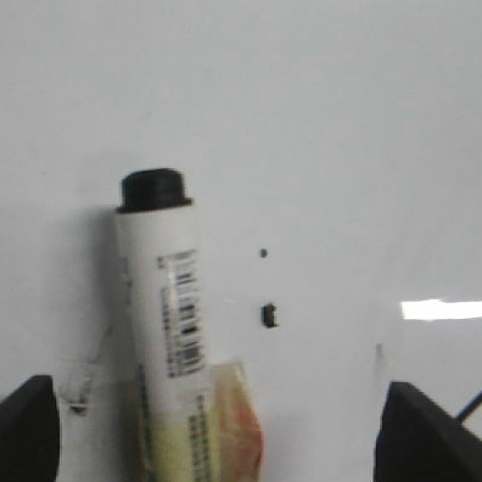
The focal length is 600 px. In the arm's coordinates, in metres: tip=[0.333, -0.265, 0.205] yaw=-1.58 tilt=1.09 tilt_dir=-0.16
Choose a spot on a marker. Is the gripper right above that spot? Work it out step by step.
Marker: pixel (155, 217)
Where the gripper would land: (194, 454)
Error right in the picture ≈ -0.020 m
Error up in the picture ≈ 0.031 m
Picture right, in the arm's axes = (cos(yaw), sin(yaw)) = (cos(-1.58), sin(-1.58)) = (-0.009, -1.000)
Picture up, in the arm's axes = (-sin(yaw), cos(yaw)) = (1.000, -0.009)
Move = error right · picture right + error up · picture up = -0.020 · (-0.009, -1.000) + 0.031 · (1.000, -0.009) = (0.031, 0.020) m
Goal = tip + move = (0.333, -0.265) + (0.031, 0.020) = (0.364, -0.245) m
Length of the move = √(0.031² + 0.020²) = 0.037 m
Lined up (within 0.02 m)? 0.037 ≥ 0.02, so no
